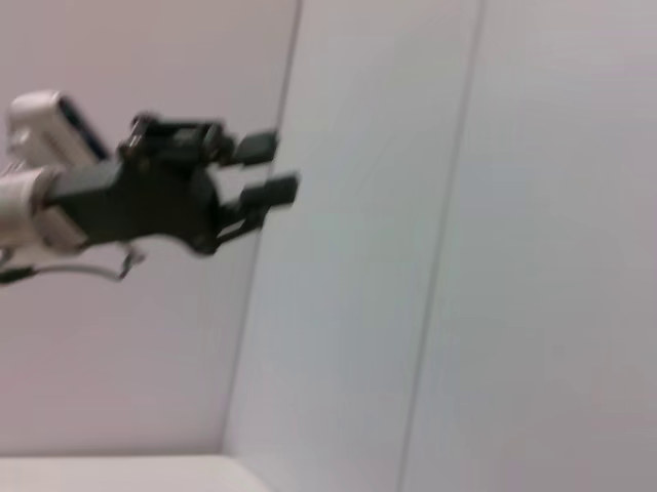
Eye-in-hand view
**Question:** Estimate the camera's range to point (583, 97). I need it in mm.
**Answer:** 488 mm or so.

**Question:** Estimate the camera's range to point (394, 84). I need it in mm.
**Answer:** 681 mm or so.

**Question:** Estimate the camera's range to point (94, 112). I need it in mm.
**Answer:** 790 mm or so.

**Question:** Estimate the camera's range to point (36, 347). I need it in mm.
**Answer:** 775 mm or so.

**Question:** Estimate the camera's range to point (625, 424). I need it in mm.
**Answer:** 432 mm or so.

